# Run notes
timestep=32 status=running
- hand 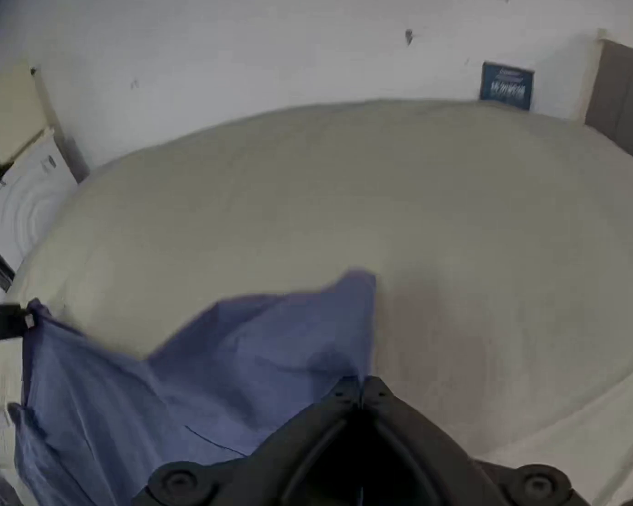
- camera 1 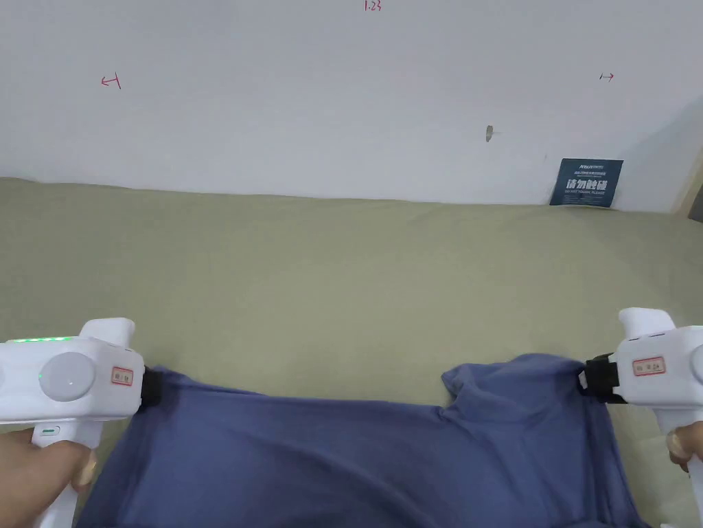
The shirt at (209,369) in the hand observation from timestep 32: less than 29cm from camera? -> Yes.
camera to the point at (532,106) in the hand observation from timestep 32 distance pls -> 55.0cm.
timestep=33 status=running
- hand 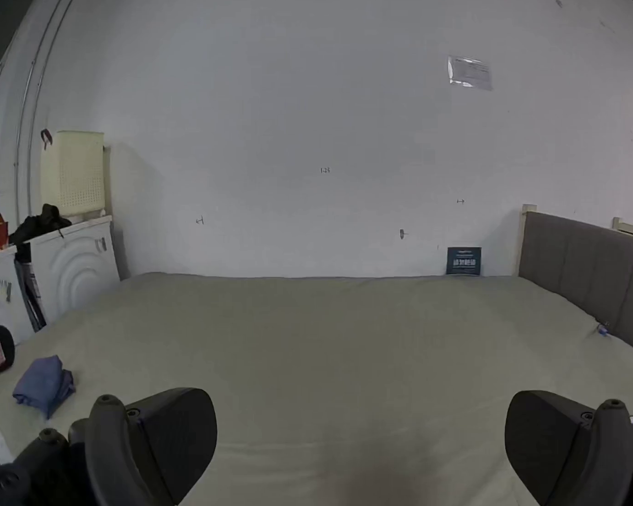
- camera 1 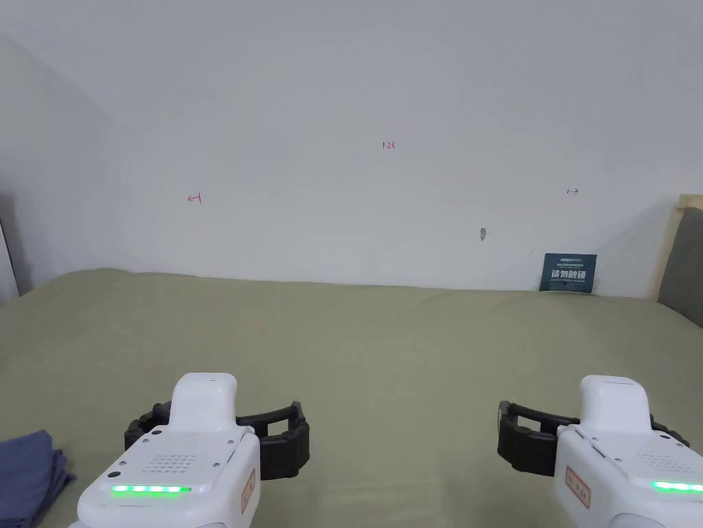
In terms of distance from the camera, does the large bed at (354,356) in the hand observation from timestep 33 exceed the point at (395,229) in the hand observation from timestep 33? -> No.
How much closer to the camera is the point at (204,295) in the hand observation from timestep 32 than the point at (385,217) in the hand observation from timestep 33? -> 85.0cm.
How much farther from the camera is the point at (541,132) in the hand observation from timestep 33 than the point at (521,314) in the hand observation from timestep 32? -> 70.8cm.
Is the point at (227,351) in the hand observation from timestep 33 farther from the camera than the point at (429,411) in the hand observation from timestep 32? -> Yes.
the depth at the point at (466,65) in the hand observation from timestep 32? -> 54.6cm.
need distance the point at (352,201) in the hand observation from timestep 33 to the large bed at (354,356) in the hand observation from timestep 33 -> 73.1cm.
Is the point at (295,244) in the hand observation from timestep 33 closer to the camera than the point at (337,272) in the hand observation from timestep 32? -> No.
